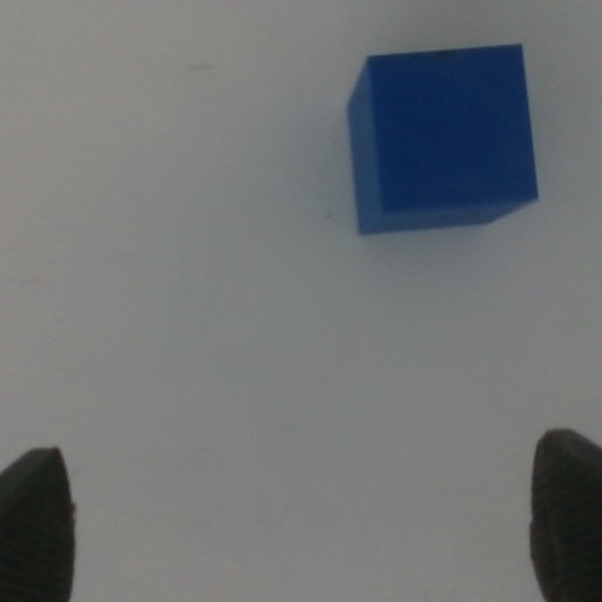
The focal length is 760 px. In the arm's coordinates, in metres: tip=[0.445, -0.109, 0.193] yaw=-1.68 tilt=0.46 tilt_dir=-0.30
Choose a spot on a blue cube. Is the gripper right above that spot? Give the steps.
Blue cube: pixel (438, 107)
Going straight down, the gripper lands at: (259, 422)
Error right in the image: about 0.057 m
Error up in the image: about 0.101 m
Image right, in the arm's axes = (cos(yaw), sin(yaw)) = (cos(-1.68), sin(-1.68)) = (-0.109, -0.994)
Image up, in the arm's axes = (-sin(yaw), cos(yaw)) = (0.994, -0.109)
Move = error right * image right + error up * image up = 0.057 * (-0.109, -0.994) + 0.101 * (0.994, -0.109) = (0.094, -0.068) m
Goal = tip + move = (0.445, -0.109) + (0.094, -0.068) = (0.539, -0.177) m
Distance to move = sqrt(0.094^2 + (-0.068)^2) = 0.116 m
Lined up (within 0.02 m)? 0.116 >= 0.02, so no
